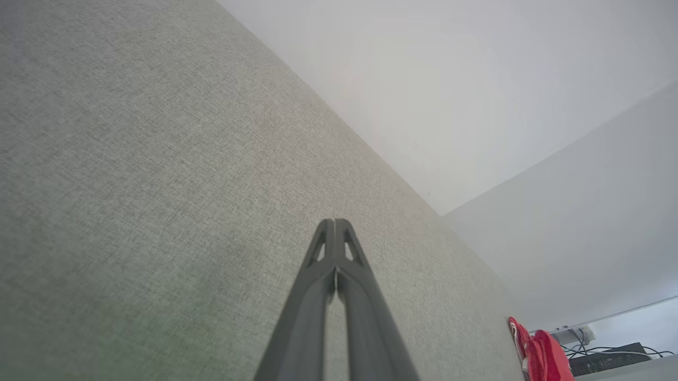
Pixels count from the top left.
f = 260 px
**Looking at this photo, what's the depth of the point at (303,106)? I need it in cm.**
33.3

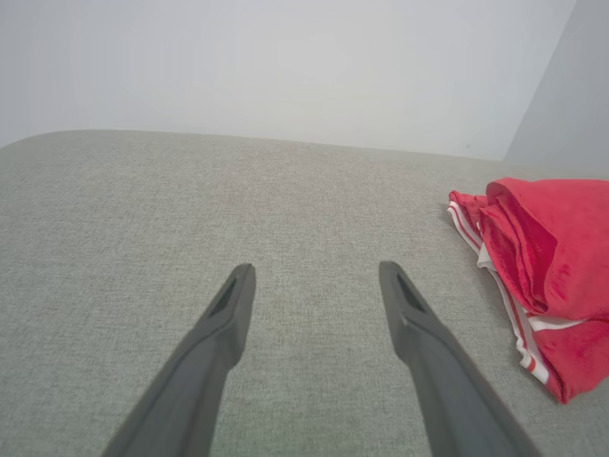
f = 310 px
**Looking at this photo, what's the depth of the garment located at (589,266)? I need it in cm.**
20.4

